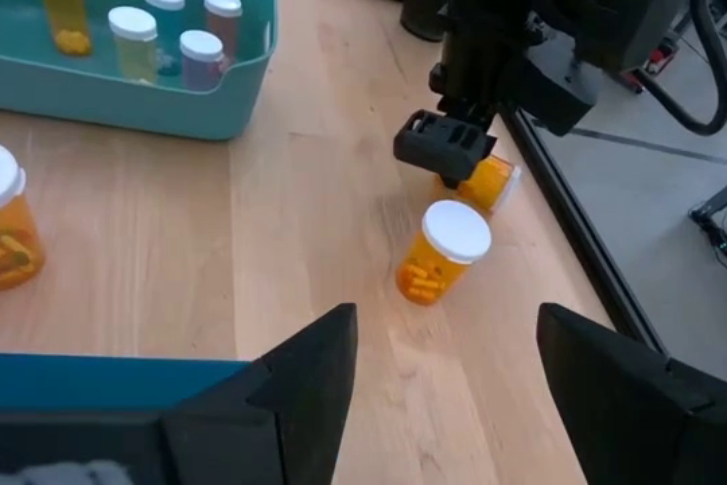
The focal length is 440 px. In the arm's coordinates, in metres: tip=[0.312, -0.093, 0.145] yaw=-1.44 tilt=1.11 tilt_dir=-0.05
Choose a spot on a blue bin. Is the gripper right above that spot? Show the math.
Blue bin: at (35, 81)
Where the gripper would land: (320, 470)
Offset right in the picture ≈ -0.203 m
Offset up in the picture ≈ 0.181 m
Picture right, in the arm's axes = (cos(yaw), sin(yaw)) = (cos(-1.44), sin(-1.44)) = (0.130, -0.991)
Picture up, in the arm's axes = (-sin(yaw), cos(yaw)) = (0.991, 0.130)
Move = offset right · picture right + offset up · picture up = -0.203 · (0.130, -0.991) + 0.181 · (0.991, 0.130) = (0.153, 0.225) m
Goal = tip + move = (0.312, -0.093) + (0.153, 0.225) = (0.465, 0.132) m
Length of the move = √(0.153² + 0.225²) = 0.272 m
Lined up (within 0.02 m)? 0.272 ≥ 0.02, so no
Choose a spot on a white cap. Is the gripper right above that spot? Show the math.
White cap: at (458, 233)
Where the gripper would land: (320, 470)
Offset right in the picture ≈ 0.055 m
Offset up in the picture ≈ 0.122 m
Picture right, in the arm's axes = (cos(yaw), sin(yaw)) = (cos(-1.44), sin(-1.44)) = (0.130, -0.991)
Picture up, in the arm's axes = (-sin(yaw), cos(yaw)) = (0.991, 0.130)
Move = offset right · picture right + offset up · picture up = 0.055 · (0.130, -0.991) + 0.122 · (0.991, 0.130) = (0.128, -0.039) m
Goal = tip + move = (0.312, -0.093) + (0.128, -0.039) = (0.440, -0.132) m
Length of the move = √(0.128² + (-0.039)²) = 0.134 m
Lined up (within 0.02 m)? 0.134 ≥ 0.02, so no
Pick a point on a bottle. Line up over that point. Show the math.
Bottle: at (6, 241)
Where the gripper would land: (320, 470)
Offset right in the picture ≈ -0.165 m
Offset up in the picture ≈ 0.074 m
Picture right, in the arm's axes = (cos(yaw), sin(yaw)) = (cos(-1.44), sin(-1.44)) = (0.130, -0.991)
Picture up, in the arm's axes = (-sin(yaw), cos(yaw)) = (0.991, 0.130)
Move = offset right · picture right + offset up · picture up = -0.165 · (0.130, -0.991) + 0.074 · (0.991, 0.130) = (0.052, 0.173) m
Goal = tip + move = (0.312, -0.093) + (0.052, 0.173) = (0.364, 0.080) m
Length of the move = √(0.052² + 0.173²) = 0.181 m
Lined up to begin with (within 0.02 m)? 0.181 ≥ 0.02, so no
